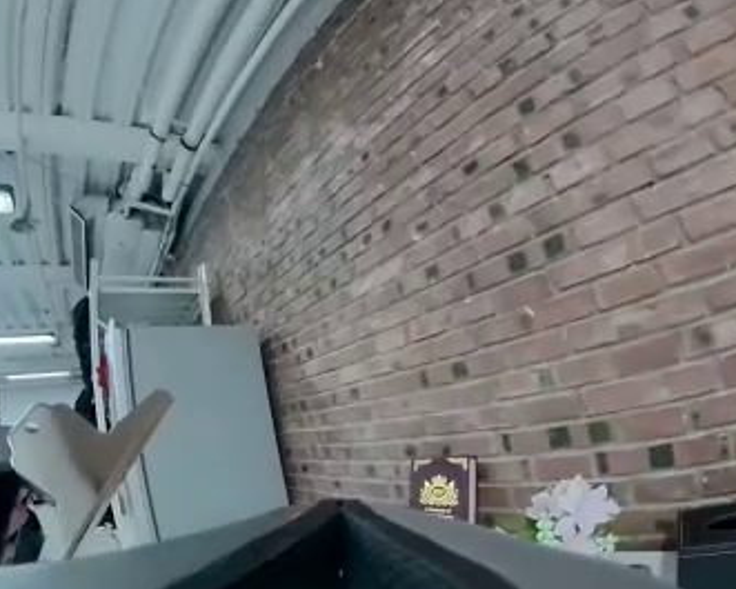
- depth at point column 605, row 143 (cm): 53.1
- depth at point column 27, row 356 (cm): 310.8
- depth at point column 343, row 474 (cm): 98.1
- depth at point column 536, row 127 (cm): 62.4
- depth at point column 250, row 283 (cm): 148.8
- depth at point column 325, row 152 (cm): 111.1
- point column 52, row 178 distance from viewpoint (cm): 173.7
